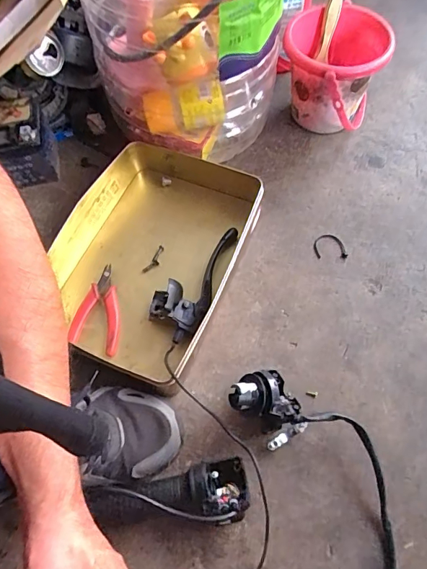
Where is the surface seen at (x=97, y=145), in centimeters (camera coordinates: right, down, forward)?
(-18.6, -22.3, 68.1)

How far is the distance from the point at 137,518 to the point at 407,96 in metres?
0.732

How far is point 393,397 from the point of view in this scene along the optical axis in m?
0.491

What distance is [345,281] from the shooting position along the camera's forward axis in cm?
56.3

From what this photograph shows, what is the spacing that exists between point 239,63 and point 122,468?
1.530 feet

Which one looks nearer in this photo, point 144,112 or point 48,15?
point 48,15

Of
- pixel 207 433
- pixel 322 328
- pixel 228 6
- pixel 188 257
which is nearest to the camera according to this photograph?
pixel 228 6

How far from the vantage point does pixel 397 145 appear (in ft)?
2.172

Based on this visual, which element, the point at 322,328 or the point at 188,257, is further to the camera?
the point at 188,257

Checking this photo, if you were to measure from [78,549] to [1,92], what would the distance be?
616 mm

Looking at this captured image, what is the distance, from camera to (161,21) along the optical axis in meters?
0.453

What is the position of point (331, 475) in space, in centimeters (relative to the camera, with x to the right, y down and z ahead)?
(12.8, 20.7, 45.8)

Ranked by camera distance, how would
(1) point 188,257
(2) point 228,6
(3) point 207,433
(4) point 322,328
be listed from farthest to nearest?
(1) point 188,257
(4) point 322,328
(3) point 207,433
(2) point 228,6

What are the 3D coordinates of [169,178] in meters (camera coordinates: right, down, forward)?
(-0.066, -0.160, 0.643)

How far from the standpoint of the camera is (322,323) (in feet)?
1.762

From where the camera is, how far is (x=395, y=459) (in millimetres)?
461

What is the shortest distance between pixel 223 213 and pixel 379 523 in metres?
0.432

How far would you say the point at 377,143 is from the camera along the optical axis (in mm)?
664

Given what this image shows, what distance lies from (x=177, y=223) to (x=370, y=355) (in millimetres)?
322

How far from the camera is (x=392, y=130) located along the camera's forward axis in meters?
0.673

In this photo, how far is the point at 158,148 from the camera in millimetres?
605

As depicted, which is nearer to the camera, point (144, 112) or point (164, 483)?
point (164, 483)

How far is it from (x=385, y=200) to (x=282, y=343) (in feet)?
0.908
